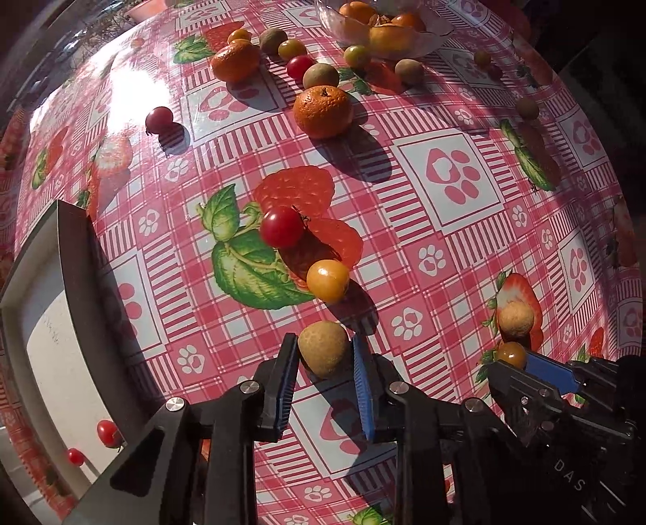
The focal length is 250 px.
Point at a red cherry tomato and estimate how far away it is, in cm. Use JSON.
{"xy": [281, 225], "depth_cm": 12.1}
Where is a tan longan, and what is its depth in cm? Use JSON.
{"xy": [323, 353], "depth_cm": 10.5}
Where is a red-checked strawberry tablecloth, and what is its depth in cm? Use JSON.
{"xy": [444, 181], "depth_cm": 14.6}
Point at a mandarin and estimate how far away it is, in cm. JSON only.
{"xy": [321, 110], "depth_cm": 11.7}
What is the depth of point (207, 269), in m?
0.133
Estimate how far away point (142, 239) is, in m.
0.132
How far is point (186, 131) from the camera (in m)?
0.140
